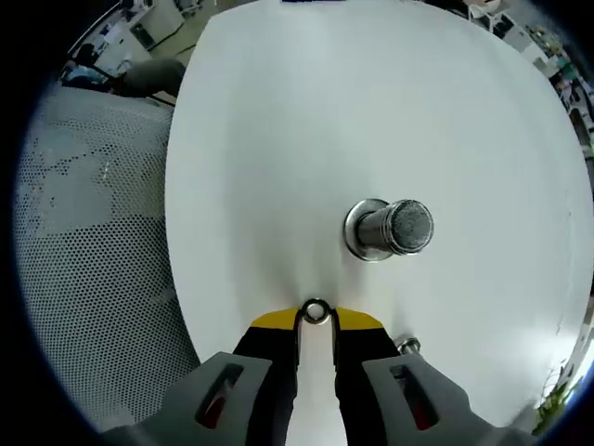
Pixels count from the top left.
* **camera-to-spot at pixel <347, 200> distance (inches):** 5.0
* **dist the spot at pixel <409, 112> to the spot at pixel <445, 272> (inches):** 5.1
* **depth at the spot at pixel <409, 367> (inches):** 2.0
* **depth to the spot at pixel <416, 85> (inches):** 5.1
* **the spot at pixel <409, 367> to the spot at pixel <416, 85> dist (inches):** 8.2
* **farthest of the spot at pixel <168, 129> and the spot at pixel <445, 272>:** spot at pixel <168, 129>
